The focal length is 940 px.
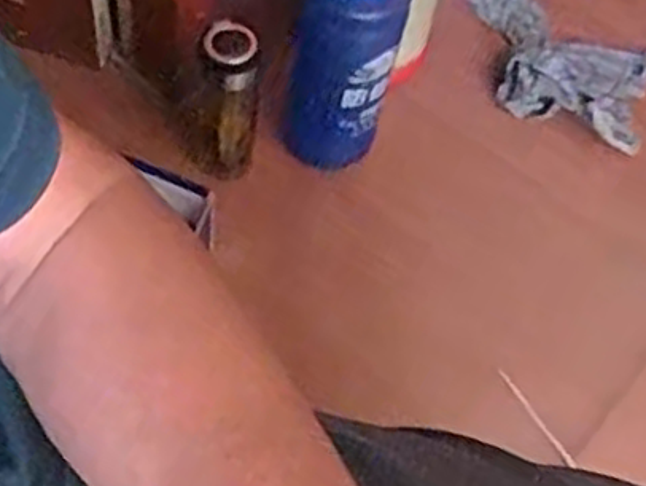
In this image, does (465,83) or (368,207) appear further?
(465,83)

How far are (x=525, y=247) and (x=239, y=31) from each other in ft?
1.328

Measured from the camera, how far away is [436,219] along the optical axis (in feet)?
3.536

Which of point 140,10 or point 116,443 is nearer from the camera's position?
point 116,443

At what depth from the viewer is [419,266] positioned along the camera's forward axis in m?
1.047

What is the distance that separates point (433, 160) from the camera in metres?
1.125

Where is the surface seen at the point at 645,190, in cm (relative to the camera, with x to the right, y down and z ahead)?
(37.7, -6.0, 114.2)

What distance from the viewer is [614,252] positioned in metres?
1.079

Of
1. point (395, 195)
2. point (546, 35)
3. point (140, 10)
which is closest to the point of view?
point (140, 10)

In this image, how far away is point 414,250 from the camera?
3.463 ft

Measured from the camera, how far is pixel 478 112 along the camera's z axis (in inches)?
45.98

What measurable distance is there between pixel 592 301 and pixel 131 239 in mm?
779

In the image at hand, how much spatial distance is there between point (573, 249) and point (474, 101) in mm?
228

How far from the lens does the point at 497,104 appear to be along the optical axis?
1.164 metres

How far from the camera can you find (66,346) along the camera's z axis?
332 millimetres

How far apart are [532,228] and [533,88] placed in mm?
161

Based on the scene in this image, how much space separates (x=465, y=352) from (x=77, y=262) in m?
0.726

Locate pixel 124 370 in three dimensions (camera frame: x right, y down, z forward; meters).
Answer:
(-0.069, 0.045, 0.322)

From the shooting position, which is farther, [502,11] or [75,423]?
[502,11]

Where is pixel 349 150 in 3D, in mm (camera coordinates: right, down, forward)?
(28, -100, 1028)

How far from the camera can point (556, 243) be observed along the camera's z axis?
3.552 ft

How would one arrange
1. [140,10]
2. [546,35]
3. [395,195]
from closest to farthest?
[140,10]
[395,195]
[546,35]

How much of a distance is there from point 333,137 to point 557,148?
28.7cm
